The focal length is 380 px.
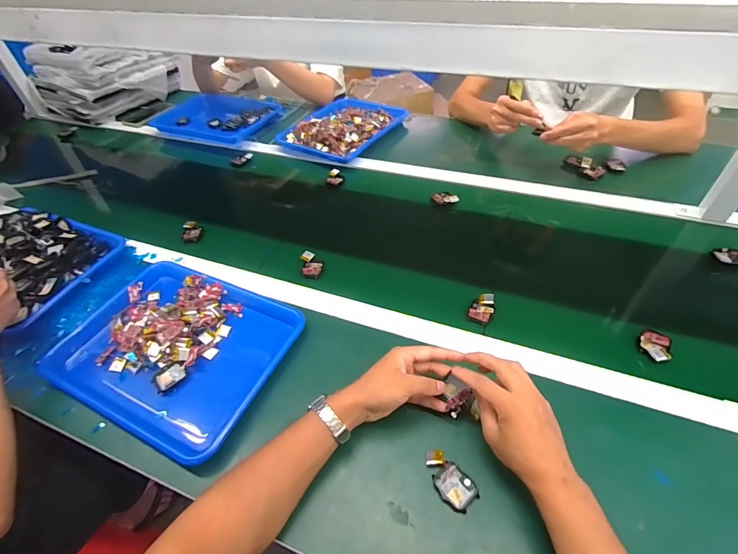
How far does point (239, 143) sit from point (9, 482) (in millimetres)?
815

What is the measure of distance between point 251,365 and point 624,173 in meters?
0.837

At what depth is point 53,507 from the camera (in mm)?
620

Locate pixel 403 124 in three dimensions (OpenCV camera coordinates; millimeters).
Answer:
(95, -424, 1052)

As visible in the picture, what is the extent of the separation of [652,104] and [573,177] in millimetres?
411

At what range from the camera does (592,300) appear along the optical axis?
106.7 cm

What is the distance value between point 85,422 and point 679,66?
0.746 m

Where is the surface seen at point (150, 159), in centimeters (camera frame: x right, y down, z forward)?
(-74.8, -40.3, 128.4)

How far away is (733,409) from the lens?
0.473 meters

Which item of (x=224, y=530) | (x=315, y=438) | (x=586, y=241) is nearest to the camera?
(x=224, y=530)

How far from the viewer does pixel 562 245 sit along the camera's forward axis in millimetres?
1073

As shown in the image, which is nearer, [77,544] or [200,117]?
[77,544]

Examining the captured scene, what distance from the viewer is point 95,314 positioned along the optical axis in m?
0.604

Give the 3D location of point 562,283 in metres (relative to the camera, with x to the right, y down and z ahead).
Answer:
(0.560, 0.019, 1.104)

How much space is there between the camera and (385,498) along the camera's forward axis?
0.428m

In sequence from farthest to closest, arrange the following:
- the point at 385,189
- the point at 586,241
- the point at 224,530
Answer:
the point at 586,241, the point at 385,189, the point at 224,530

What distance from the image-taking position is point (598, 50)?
11.89 inches

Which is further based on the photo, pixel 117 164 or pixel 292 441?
pixel 117 164

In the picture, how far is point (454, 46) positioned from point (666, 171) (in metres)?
0.707

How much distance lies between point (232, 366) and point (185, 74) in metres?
1.185

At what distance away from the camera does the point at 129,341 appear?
549mm

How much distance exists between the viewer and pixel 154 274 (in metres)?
0.673

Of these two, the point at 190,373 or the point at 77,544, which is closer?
the point at 190,373
